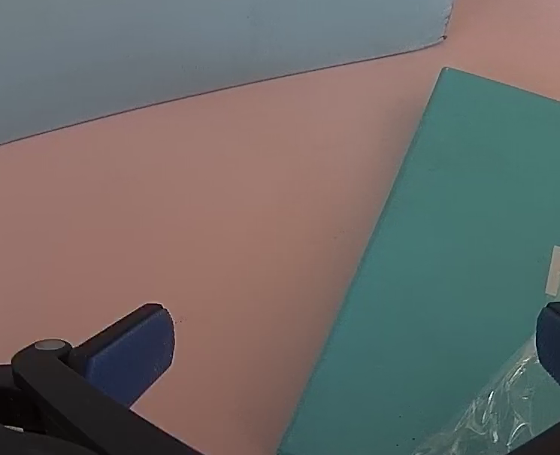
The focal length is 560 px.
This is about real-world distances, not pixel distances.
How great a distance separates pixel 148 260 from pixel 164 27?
4.34 inches

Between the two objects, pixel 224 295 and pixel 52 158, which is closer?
pixel 224 295

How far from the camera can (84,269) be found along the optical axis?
246 mm

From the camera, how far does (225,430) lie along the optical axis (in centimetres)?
20.4

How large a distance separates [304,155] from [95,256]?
0.365ft

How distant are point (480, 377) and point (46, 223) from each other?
208mm

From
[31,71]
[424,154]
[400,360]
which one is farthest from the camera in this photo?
[31,71]

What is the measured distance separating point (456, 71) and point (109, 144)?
18.2cm

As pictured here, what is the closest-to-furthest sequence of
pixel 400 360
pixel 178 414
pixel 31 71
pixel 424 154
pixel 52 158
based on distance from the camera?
pixel 400 360
pixel 178 414
pixel 424 154
pixel 31 71
pixel 52 158

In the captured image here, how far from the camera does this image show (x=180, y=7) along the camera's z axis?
0.248 meters

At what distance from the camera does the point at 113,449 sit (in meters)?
0.070

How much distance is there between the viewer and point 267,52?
28.6 centimetres

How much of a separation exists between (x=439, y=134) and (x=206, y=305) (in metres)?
0.124

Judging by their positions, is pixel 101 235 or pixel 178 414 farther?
pixel 101 235

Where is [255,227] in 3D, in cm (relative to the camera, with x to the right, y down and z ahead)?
(-1.1, 0.0, 25.3)

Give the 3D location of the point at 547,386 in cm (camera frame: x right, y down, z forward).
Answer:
(8.9, 5.6, 17.0)

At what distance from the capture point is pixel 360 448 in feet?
0.546

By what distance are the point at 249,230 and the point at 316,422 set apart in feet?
0.339

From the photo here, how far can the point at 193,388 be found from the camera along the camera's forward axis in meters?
0.214

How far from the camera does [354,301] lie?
196mm

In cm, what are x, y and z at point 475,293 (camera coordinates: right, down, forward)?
(6.9, 2.5, 19.2)

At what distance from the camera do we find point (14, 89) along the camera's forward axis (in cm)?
26.1

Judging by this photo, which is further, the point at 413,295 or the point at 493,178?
the point at 493,178
